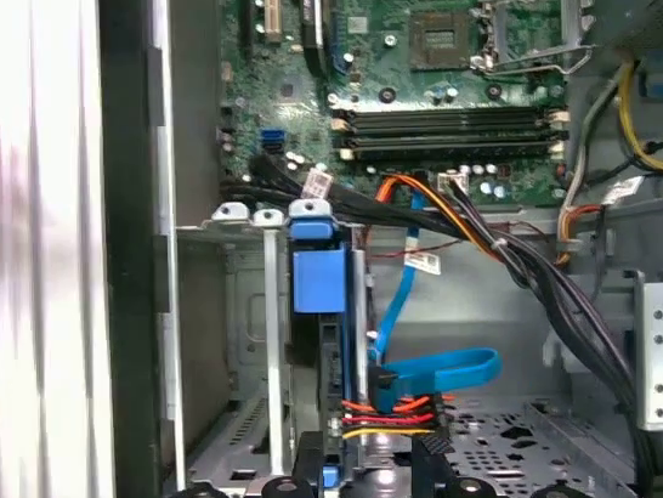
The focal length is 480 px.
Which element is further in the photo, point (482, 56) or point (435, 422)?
point (482, 56)

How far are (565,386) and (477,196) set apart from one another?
0.522 feet

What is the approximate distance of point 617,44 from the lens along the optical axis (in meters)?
0.305

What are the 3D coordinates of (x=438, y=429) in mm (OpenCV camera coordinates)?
(48, 81, 212)

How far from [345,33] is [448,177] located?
0.134 meters

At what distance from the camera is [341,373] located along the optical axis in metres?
0.217

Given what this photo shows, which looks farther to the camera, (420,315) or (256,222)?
(420,315)

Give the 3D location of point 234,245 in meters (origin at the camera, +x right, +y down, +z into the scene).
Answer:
(-0.073, -0.002, 0.369)

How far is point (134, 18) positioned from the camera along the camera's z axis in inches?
7.84

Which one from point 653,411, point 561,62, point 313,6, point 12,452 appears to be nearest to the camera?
point 653,411

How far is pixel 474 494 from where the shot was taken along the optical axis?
0.342ft

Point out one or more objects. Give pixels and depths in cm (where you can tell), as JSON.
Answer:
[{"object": "motherboard", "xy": [441, 79], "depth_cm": 35.1}, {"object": "blue data cable", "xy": [441, 371]}, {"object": "disk", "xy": [326, 371], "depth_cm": 21.2}]

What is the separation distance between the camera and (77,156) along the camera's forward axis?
386mm

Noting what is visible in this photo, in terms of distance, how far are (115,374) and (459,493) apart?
0.148m

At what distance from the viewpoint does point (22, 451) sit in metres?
0.382

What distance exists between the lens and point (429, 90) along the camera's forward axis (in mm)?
351

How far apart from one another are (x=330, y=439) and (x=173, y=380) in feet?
0.236

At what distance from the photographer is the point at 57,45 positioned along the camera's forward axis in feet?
1.278
